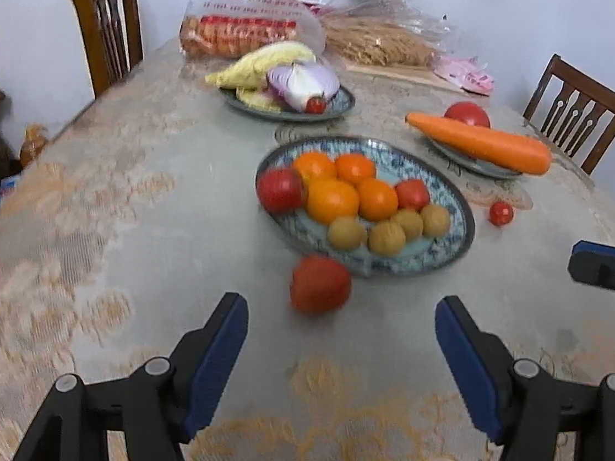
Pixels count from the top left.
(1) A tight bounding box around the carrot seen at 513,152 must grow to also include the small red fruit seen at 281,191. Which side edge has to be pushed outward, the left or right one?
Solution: Left.
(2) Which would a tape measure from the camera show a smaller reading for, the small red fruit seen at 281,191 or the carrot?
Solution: The small red fruit.
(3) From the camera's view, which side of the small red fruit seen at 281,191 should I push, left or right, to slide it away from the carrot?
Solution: Right.
